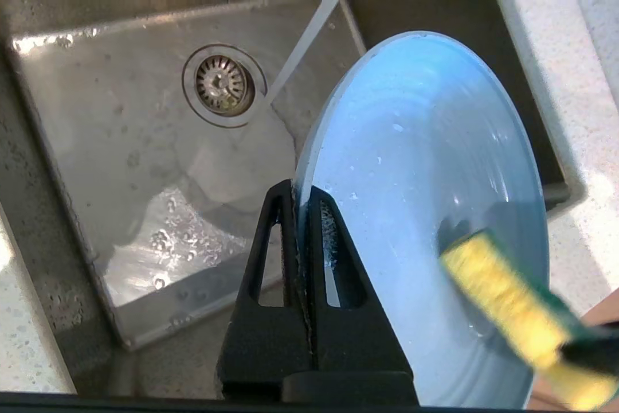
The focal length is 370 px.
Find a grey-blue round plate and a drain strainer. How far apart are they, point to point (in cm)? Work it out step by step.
Grey-blue round plate: at (416, 154), depth ≈ 18.9 cm
Drain strainer: at (223, 79), depth ≈ 49.7 cm
Difference in the image plane ≈ 19.4 cm
Depth difference = 49.7 − 18.9 = 30.8 cm
Distance = √(difference in the image plane² + depth difference²) = √(19.4² + 30.8²) = 36.4 cm
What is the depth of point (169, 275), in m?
0.431
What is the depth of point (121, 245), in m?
0.416
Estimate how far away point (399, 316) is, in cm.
18.1
